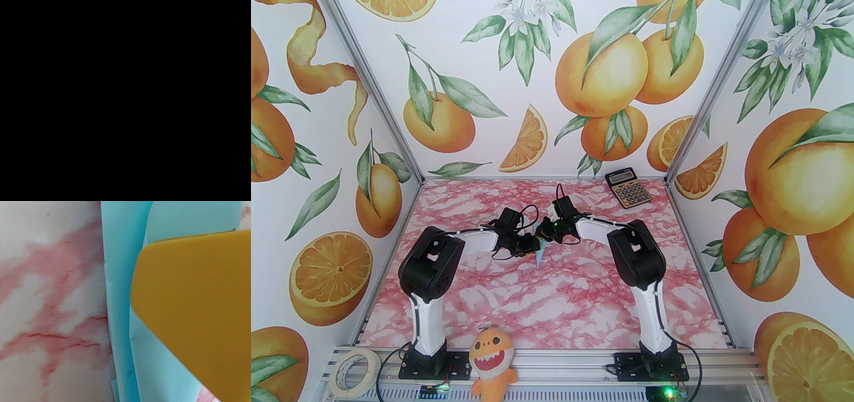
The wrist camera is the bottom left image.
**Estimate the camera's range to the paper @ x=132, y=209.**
2.8 inches

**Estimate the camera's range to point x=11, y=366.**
2.6 inches

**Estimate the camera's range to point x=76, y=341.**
3.0 inches

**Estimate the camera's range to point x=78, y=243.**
2.8 inches

